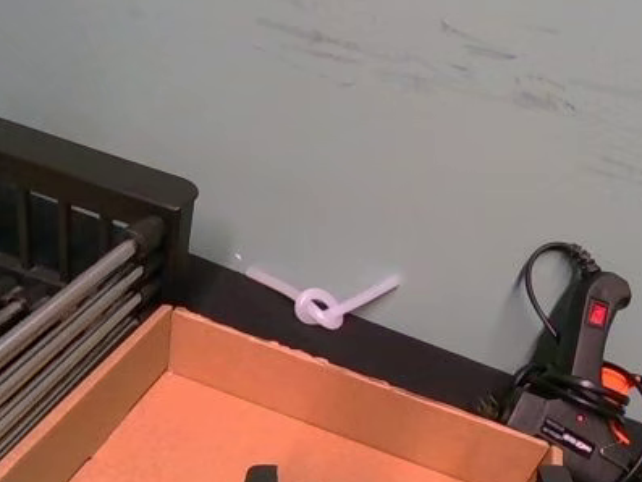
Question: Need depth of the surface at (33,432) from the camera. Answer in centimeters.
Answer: around 23.8 cm

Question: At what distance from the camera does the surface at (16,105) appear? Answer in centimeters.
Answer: around 44.6 cm

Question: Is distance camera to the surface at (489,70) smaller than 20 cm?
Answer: no

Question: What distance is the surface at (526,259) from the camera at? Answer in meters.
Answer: around 0.345 m

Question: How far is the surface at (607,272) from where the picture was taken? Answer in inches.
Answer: around 12.4 in

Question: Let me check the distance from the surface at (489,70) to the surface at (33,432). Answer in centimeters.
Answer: around 25.5 cm

